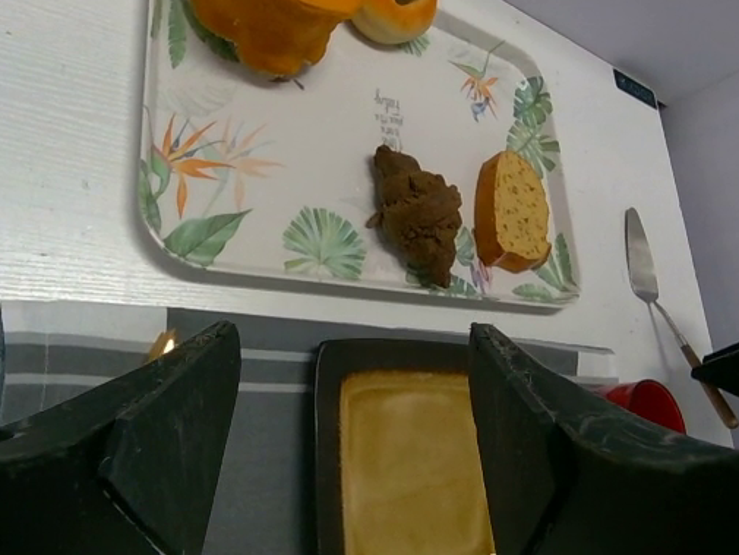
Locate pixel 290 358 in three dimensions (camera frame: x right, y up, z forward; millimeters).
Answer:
(-54, -55, 392)

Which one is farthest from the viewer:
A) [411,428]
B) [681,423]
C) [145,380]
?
[681,423]

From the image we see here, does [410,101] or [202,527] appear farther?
[410,101]

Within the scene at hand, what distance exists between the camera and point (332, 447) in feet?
1.24

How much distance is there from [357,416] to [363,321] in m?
0.07

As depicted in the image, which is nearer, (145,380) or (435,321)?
(145,380)

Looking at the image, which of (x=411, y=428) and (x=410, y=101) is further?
(x=410, y=101)

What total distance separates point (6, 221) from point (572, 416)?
332 mm

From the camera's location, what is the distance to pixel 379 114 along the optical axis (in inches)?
19.82

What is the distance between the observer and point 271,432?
1.223 feet

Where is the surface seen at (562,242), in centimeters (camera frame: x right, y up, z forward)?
(20.7, 3.8, 61.5)

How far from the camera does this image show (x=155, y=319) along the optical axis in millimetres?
348

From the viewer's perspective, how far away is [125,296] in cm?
34.5

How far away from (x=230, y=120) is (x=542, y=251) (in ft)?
1.03

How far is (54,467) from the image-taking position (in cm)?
6.4

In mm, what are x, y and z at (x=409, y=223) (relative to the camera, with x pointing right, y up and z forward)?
(31, 42, 448)

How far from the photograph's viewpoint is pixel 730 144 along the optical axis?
2.744ft

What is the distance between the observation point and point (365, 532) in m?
0.39

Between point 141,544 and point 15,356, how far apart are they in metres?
0.25

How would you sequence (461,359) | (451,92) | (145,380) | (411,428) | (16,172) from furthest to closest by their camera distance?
(451,92) > (461,359) > (411,428) > (16,172) > (145,380)

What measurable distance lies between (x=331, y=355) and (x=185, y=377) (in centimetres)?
28.8

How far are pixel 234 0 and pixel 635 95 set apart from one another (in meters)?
0.67

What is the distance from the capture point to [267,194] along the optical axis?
41.8 centimetres
